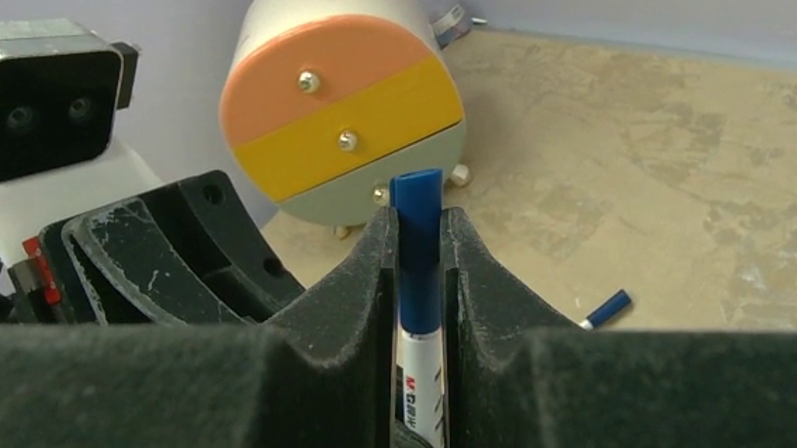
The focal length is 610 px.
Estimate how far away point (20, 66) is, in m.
0.162
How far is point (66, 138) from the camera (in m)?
0.185
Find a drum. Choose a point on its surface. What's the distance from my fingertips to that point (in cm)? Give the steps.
Where the fingertips would meet: at (421, 220), depth ≈ 15.0 cm
Drum: at (347, 91), depth ≈ 57.1 cm
Ahead = object depth - fingertip depth = 57.1 - 15.0 = 42.1 cm
Right of the fingertips ≈ -7.3 cm
Down from the fingertips ≈ -7.6 cm
Total distance = sqrt(ahead^2 + right^2 + down^2) = sqrt(42.1^2 + (-7.3)^2 + (-7.6)^2) = 43.4 cm
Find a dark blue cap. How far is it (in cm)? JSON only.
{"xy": [419, 247], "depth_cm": 13.6}
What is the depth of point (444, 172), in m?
0.641
